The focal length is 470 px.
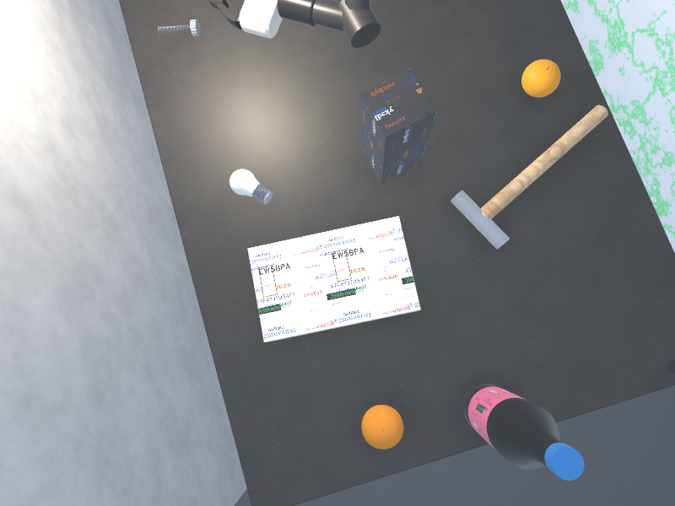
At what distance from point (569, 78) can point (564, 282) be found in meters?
0.36

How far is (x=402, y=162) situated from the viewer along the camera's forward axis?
2.430 feet

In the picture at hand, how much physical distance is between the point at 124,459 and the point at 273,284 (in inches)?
11.76

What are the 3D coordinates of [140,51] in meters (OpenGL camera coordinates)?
(-0.370, 0.378, -0.874)

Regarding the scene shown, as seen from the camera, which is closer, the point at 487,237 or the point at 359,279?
the point at 359,279

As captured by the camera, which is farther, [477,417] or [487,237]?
[487,237]

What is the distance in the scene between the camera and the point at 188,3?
2.899 ft

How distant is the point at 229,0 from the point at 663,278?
0.90m

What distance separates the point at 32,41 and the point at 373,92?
51.4cm

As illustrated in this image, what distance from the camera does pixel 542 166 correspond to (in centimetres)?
76.5

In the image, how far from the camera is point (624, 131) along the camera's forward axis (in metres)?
1.04

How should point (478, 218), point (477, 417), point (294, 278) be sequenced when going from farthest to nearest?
point (478, 218) → point (294, 278) → point (477, 417)

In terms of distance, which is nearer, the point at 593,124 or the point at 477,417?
the point at 477,417

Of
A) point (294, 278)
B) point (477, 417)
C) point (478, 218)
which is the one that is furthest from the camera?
point (478, 218)

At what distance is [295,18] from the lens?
2.464 feet

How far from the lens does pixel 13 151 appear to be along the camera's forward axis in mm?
564

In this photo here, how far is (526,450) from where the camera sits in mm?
504

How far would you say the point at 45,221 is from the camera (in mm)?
582

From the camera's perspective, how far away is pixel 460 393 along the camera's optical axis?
2.432 feet

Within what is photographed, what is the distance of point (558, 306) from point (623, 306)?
0.327 ft

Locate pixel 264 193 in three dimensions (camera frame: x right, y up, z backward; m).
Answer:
(-0.122, 0.100, -0.781)

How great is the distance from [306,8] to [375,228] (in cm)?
36.2

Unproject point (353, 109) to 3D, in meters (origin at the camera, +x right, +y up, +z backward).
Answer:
(0.029, 0.256, -0.828)
